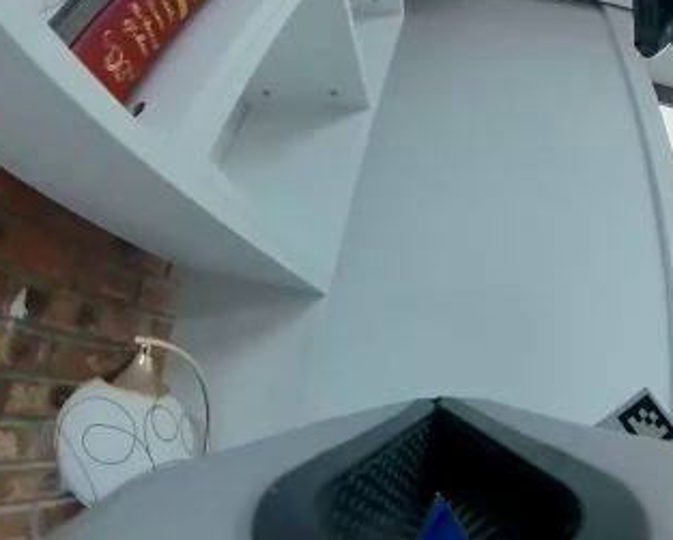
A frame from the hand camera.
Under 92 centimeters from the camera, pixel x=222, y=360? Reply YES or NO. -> YES
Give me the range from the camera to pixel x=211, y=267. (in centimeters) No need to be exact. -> about 47 centimeters
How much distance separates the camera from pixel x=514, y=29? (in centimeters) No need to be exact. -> about 94 centimeters
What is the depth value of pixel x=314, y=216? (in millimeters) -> about 484 millimeters
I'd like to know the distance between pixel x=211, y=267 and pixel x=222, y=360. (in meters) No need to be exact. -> about 0.13 meters
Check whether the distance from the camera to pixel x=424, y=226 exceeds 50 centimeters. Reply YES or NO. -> YES
